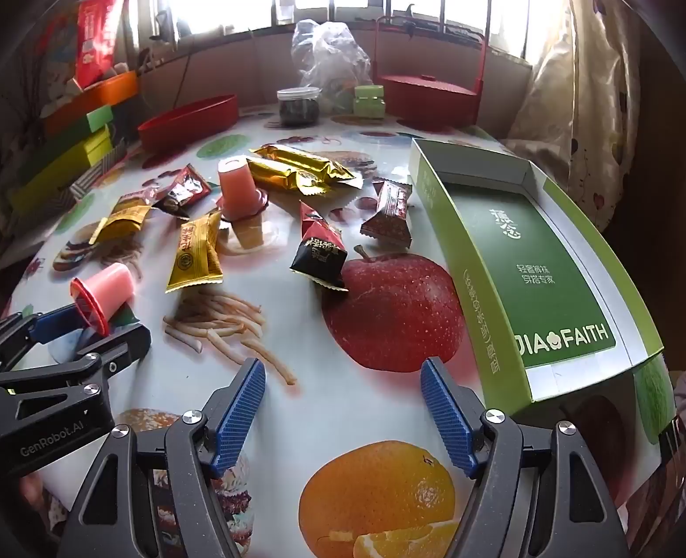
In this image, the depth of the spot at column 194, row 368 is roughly 0.12 m.
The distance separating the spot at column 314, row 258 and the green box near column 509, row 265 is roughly 0.14 m.
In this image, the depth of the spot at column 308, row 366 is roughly 0.12 m.
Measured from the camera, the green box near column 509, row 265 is 0.17 m away.
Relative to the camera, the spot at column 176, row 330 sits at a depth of 0.14 m.
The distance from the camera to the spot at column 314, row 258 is 0.14 m.
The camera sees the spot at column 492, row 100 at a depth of 0.55 m.
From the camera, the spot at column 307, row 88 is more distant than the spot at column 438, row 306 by 0.23 m.
